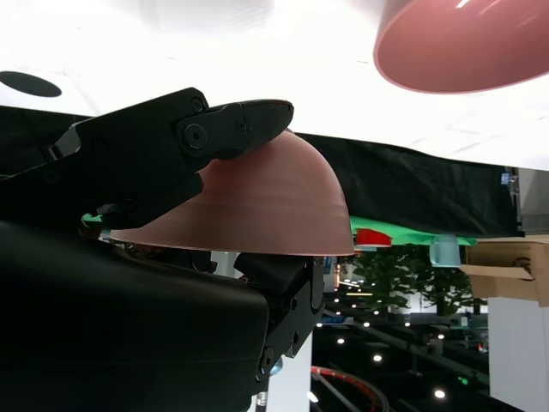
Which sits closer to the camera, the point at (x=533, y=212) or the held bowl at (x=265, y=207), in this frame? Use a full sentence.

Between the held bowl at (x=265, y=207) and the point at (x=533, y=212), the nearer to the camera turns out to be the held bowl at (x=265, y=207).

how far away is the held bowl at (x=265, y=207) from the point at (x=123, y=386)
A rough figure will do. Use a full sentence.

distance from the point at (x=123, y=386) to the held bowl at (x=265, y=207) is roughly 3 in

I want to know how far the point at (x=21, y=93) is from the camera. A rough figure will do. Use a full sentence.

The distance from the camera to the point at (x=21, y=93) comes out to 16 in.

